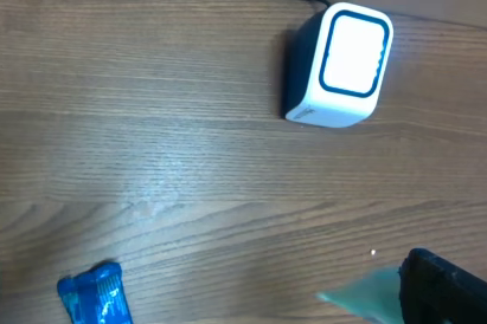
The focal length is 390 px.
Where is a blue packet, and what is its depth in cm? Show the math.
Location: (90, 292)
Endpoints: (70, 316), (125, 303)
Size in the image = sqrt((125 - 70)**2 + (316 - 303)**2) = 57 px
Physical size ~ 5.1 cm
Depth = focal length * physical size / size in the image = 390 * 5.1 / 57 = 34.9 cm
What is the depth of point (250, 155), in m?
0.441
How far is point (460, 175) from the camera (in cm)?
52.3
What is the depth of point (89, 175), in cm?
38.8
